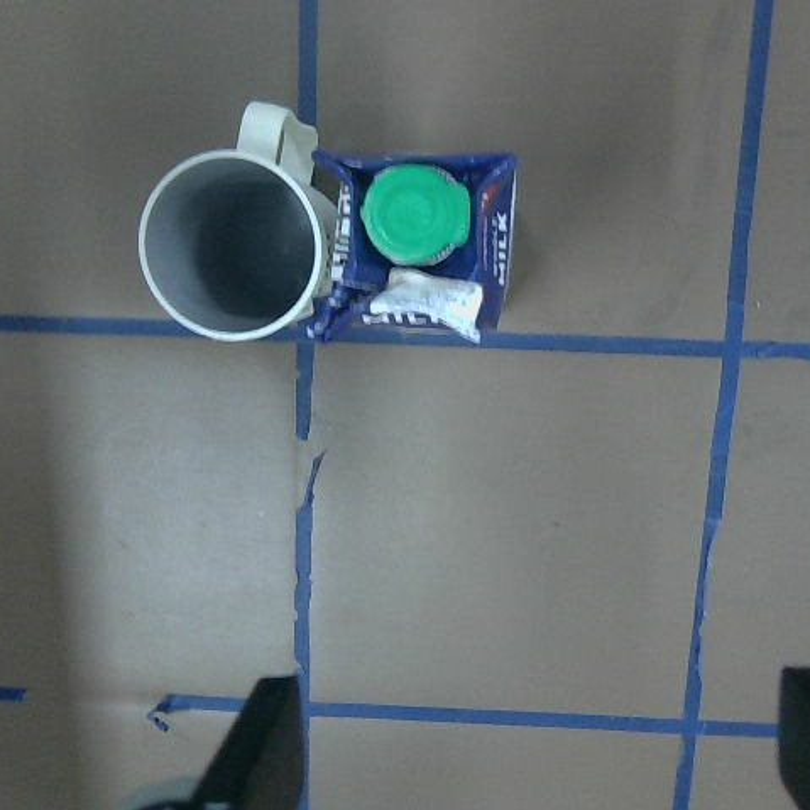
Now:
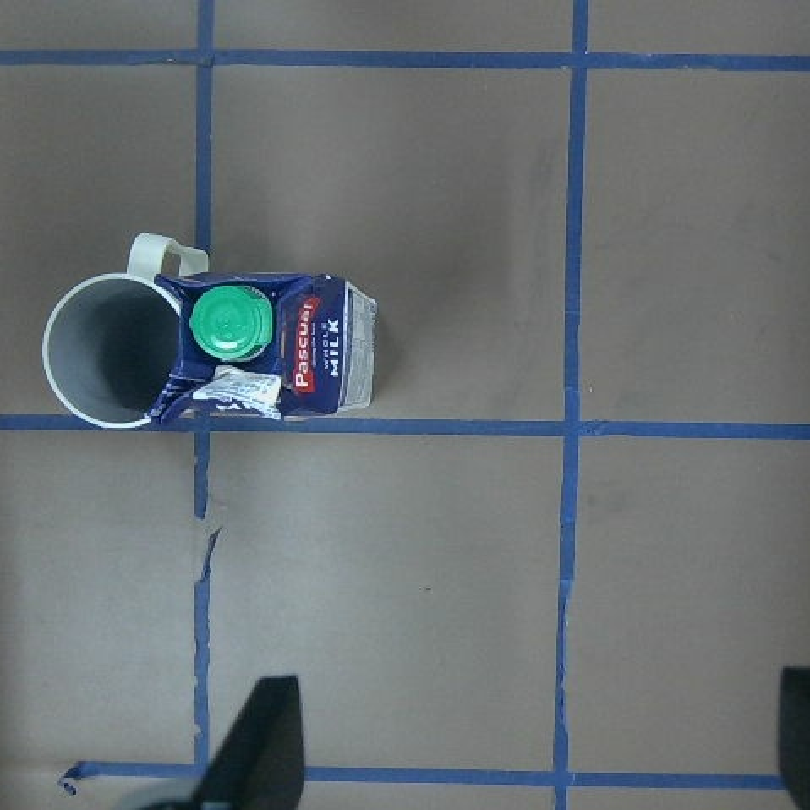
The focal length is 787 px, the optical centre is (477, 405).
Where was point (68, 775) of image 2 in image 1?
[158, 709]
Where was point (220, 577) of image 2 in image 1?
[325, 504]
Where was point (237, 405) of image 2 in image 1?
[423, 319]
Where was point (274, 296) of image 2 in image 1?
[469, 182]
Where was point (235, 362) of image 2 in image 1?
[416, 265]
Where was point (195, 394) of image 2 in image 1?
[373, 306]
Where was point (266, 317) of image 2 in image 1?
[461, 208]
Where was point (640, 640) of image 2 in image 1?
[789, 586]
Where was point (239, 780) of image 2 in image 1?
on the gripper
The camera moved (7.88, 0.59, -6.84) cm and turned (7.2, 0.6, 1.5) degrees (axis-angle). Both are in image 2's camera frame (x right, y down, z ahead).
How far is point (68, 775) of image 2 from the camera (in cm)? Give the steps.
Same point in image 1: (158, 709)
Lens distortion: small
Corrected for the turn = (158, 709) rotated by (-7.2, -0.6, -1.5) degrees = (139, 840)
Parallax in x = 139 - 68 = 71 px
Pixels from centre = 139 - 477 = -338 px
Depth = (focal length × move right - pixels from centre × move ahead) / parallax = (787 × 7.88 - (-338) × (-6.84)) / 71 = (6201.56 - 2311.92) / 71 = 3889.64 / 71 = 54.8 cm
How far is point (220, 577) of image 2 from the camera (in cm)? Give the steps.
Same point in image 1: (325, 504)
Lens distortion: small
Corrected for the turn = (325, 504) rotated by (-7.2, -0.6, -1.5) degrees = (317, 611)
Parallax in x = 317 - 220 = 97 px
Pixels from centre = 317 - 477 = -160 px
Depth = (focal length × move right - pixels from centre × move ahead) / parallax = (787 × 7.88 - (-160) × (-6.84)) / 97 = (6201.56 - 1094.4) / 97 = 5107.16 / 97 = 52.7 cm
